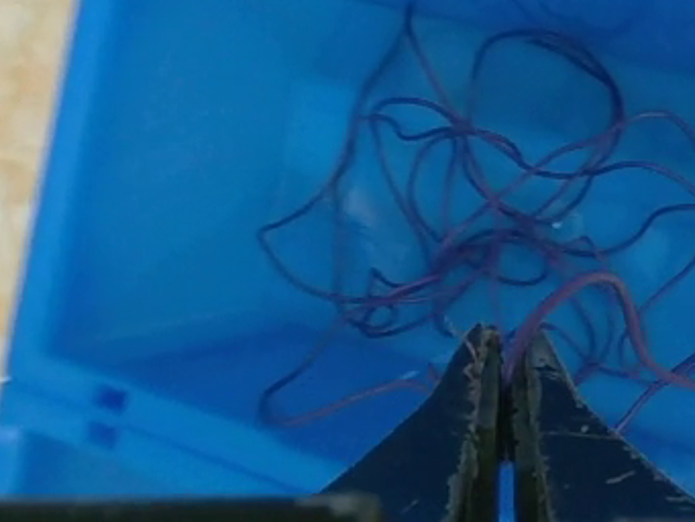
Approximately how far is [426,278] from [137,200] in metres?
0.105

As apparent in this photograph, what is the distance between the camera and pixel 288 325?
1.085 feet

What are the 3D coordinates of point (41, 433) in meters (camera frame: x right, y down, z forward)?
(-0.083, 0.048, 0.265)

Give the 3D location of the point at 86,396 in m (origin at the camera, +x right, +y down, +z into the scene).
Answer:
(-0.069, 0.037, 0.258)

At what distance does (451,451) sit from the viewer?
3.52 inches

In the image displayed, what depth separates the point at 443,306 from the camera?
12.72 inches

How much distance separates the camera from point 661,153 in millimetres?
290

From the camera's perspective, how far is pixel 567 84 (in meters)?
0.303

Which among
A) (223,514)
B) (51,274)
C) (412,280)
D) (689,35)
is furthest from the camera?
(412,280)

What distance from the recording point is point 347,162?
0.337 m

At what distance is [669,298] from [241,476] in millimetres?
153

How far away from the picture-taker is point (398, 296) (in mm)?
327

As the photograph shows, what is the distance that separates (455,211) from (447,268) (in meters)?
0.021

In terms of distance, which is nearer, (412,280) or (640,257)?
(640,257)

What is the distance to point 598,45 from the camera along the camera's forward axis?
28.8cm

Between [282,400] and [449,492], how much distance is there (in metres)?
0.185

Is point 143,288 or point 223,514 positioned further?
point 143,288

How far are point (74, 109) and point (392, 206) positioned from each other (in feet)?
0.393

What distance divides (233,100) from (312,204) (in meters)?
0.055

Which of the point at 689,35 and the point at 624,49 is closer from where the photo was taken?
the point at 689,35

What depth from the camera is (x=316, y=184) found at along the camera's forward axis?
34.1cm

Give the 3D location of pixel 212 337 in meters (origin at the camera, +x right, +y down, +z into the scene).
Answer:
(-0.042, 0.025, 0.301)

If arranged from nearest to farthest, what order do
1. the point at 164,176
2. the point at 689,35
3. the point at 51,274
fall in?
the point at 689,35 → the point at 51,274 → the point at 164,176
